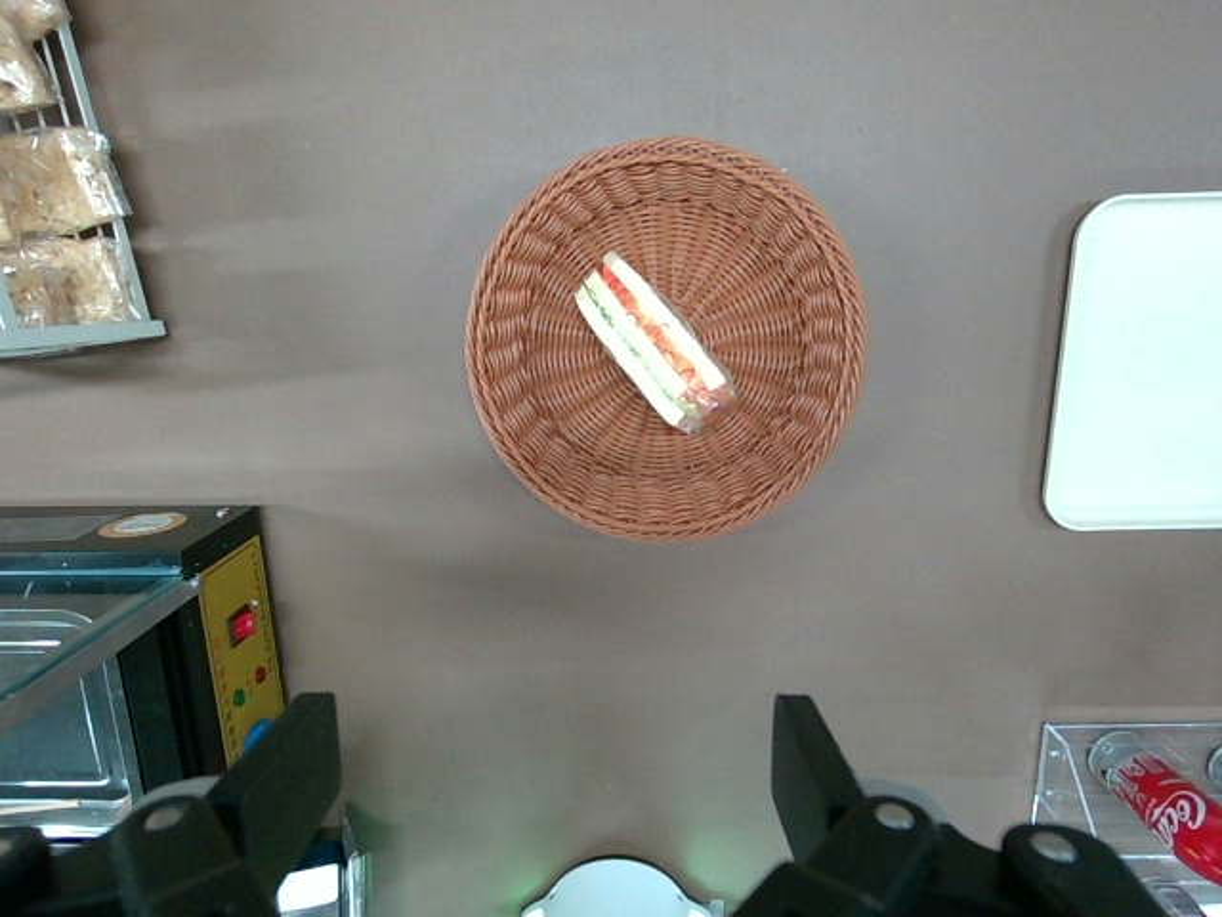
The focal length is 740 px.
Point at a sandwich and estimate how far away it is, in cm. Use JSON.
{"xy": [653, 344], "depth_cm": 50.4}
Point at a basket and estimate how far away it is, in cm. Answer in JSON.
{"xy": [537, 423], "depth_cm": 59.5}
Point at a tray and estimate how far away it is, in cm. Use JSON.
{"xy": [1146, 365], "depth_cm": 58.9}
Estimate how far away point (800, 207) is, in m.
0.515
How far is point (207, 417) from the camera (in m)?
0.626
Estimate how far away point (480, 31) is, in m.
0.548
